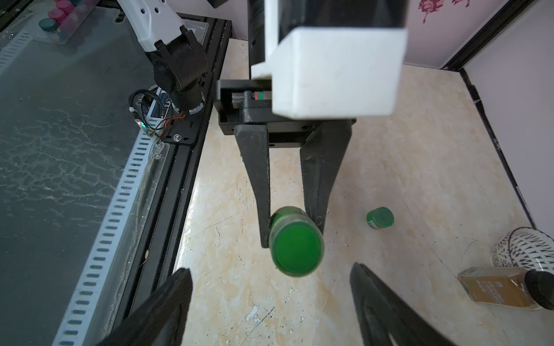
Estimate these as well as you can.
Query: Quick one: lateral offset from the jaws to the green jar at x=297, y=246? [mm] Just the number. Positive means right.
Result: +15
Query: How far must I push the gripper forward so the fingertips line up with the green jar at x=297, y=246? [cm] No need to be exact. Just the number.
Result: 2
